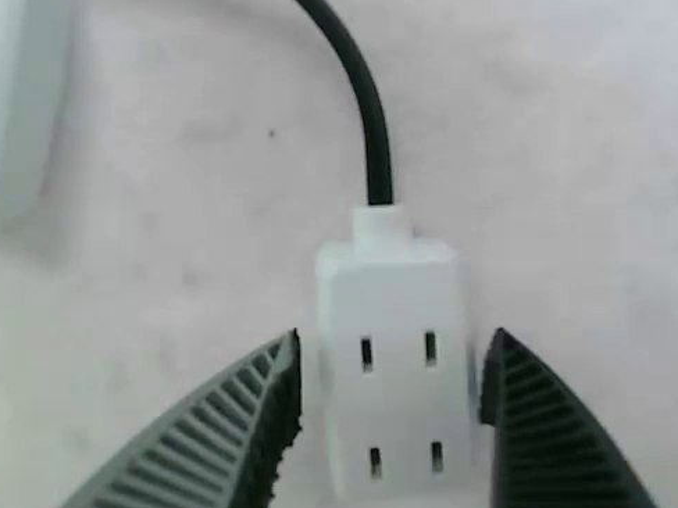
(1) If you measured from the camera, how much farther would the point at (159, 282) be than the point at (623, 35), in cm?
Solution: 2.7 cm
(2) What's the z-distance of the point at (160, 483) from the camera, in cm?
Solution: 8.7 cm
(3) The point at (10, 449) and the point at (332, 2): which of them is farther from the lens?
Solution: The point at (10, 449)
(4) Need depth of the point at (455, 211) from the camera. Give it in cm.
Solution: 13.1 cm
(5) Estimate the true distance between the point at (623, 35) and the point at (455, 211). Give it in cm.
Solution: 4.6 cm
